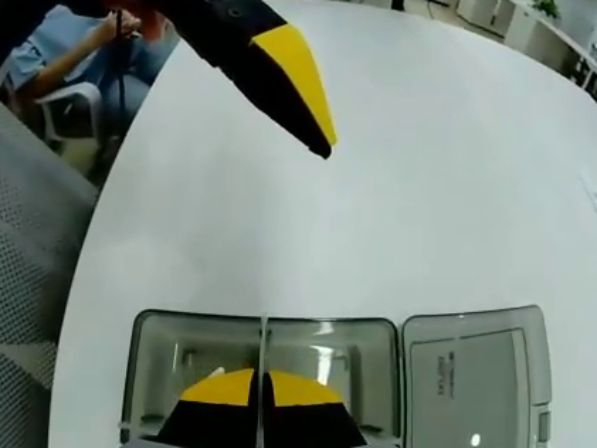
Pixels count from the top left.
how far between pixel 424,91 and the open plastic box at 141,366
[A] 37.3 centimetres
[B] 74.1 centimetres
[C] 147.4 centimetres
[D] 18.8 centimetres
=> [A]
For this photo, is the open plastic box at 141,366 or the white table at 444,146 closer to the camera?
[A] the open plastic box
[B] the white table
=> [A]
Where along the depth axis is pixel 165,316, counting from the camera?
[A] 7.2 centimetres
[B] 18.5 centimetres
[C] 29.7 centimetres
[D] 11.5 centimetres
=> [D]
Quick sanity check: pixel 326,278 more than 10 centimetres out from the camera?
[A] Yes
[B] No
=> [A]
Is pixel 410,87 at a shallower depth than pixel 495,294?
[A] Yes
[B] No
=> [B]
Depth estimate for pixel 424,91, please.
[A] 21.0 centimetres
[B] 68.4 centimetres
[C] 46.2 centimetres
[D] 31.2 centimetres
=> [D]
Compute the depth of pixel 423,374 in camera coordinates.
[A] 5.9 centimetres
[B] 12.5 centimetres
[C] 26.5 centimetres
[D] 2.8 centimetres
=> [B]
